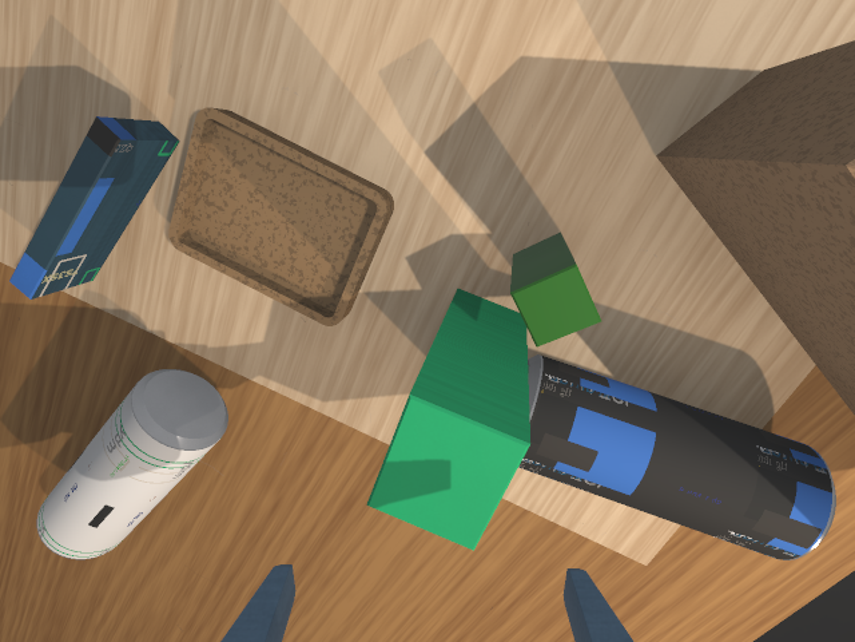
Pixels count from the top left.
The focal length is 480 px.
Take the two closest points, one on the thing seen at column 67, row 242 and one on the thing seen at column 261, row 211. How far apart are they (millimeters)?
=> 14 millimeters
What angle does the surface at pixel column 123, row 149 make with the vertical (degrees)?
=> 1 deg
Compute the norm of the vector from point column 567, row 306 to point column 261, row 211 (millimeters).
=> 161 millimeters
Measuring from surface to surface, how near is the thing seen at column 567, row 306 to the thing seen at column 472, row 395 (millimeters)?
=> 11 millimeters
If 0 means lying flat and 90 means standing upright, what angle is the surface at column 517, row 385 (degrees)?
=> 90 deg
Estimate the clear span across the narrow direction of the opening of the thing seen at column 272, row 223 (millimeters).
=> 64 millimeters
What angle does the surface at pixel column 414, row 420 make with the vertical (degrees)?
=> 90 deg
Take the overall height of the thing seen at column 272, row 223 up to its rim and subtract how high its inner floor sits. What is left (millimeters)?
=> 9 millimeters
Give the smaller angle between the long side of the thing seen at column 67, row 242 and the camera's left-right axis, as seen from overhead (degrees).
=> 47 deg
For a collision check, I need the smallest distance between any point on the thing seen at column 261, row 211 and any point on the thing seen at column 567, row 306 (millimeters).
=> 62 millimeters
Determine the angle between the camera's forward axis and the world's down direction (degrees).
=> 22 deg
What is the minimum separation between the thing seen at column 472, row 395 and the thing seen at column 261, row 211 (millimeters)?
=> 45 millimeters
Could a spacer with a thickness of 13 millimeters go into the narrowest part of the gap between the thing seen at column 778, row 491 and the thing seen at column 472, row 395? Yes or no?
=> no
